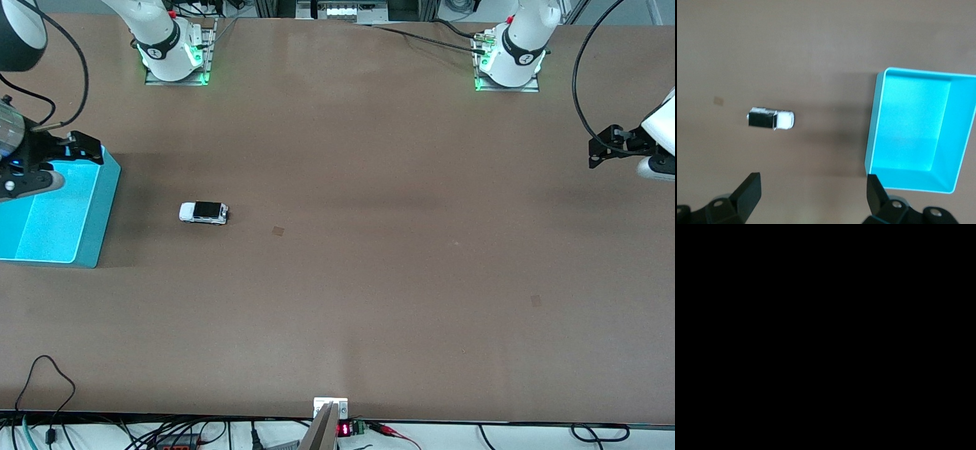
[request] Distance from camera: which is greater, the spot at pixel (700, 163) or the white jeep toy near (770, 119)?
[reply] the spot at pixel (700, 163)
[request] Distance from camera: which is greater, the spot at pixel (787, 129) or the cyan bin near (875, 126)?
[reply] the spot at pixel (787, 129)
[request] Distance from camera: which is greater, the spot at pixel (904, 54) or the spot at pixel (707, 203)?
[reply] the spot at pixel (707, 203)
